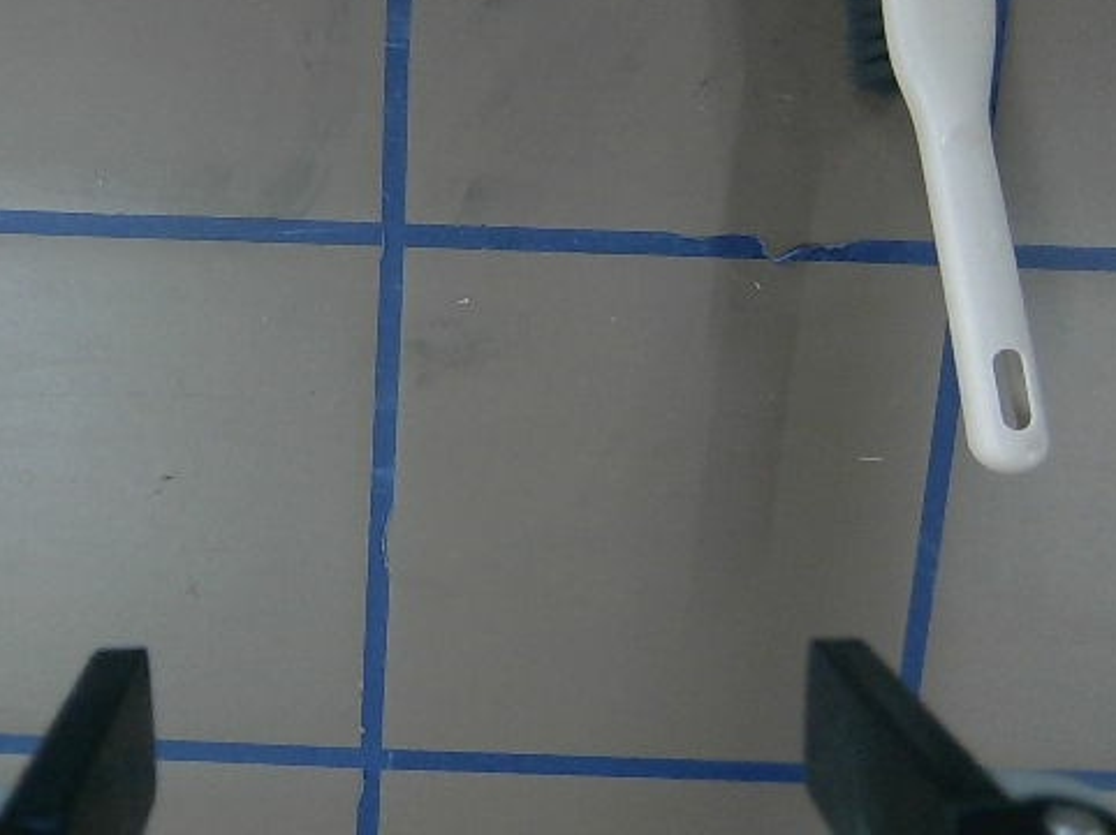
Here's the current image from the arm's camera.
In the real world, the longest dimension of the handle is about 0.12 metres.
